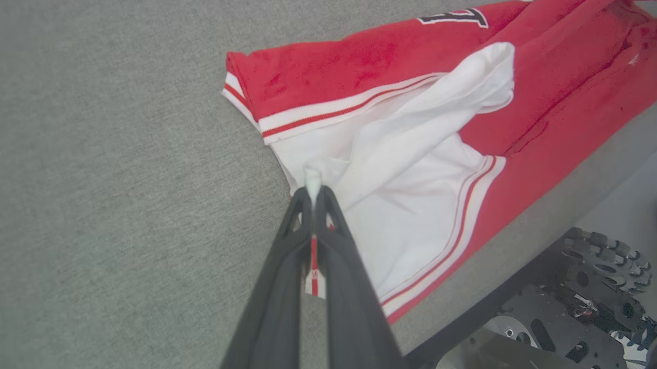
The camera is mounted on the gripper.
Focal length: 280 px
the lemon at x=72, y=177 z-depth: no lemon in view
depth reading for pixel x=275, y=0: 21.1 cm
